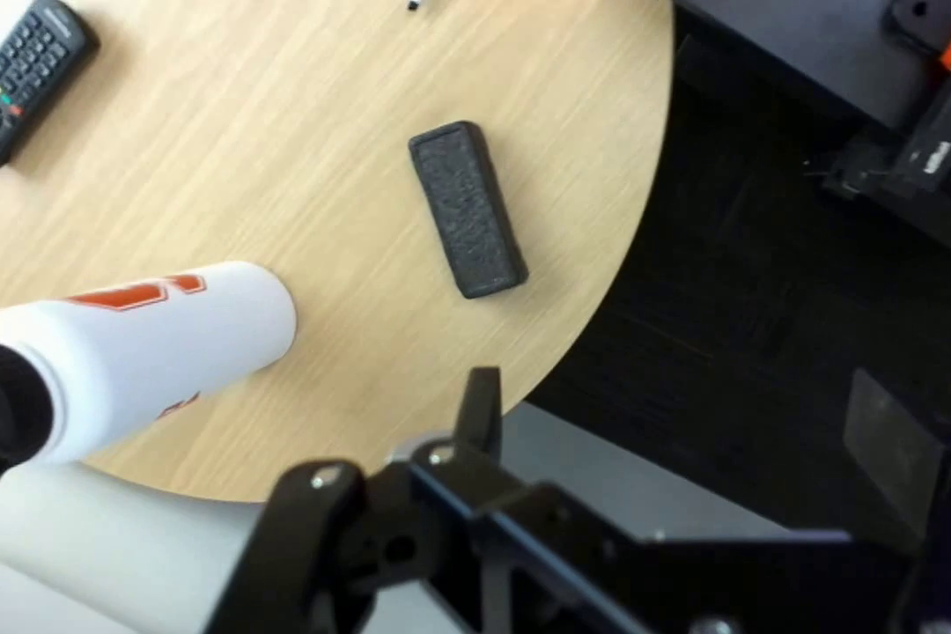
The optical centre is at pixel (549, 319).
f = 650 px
Roughly where is the black eraser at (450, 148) relative to the camera, in centimeters? Use x right, y forward, z up for the axes and give x, y, z.
Answer:
[-7.1, 45.5, 12.1]
Find the tall white bottle in the camera frame (x right, y forward, z up) and report its coordinates in centimeters.
Answer:
[-23.6, 34.3, -2.0]
